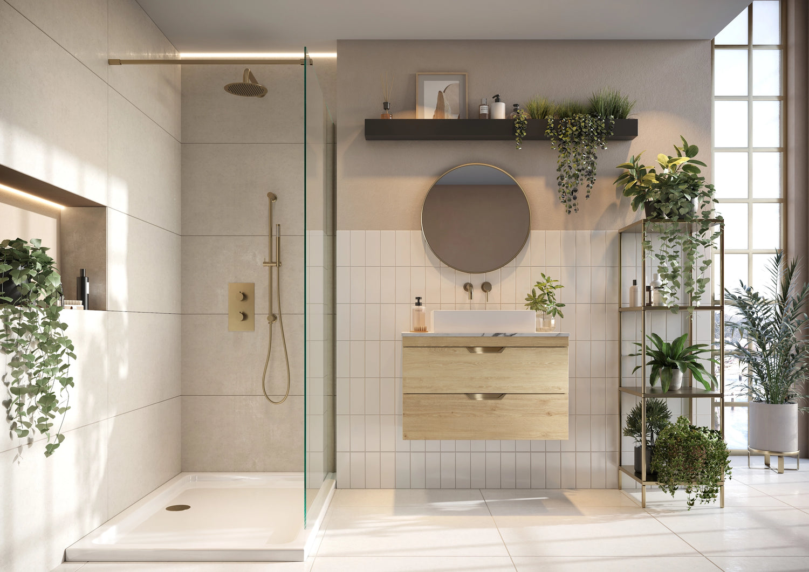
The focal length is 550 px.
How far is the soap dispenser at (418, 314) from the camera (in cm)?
318.4
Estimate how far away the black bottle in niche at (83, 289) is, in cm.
250.6
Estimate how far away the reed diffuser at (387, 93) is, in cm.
338.9
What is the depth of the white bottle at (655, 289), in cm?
308.4
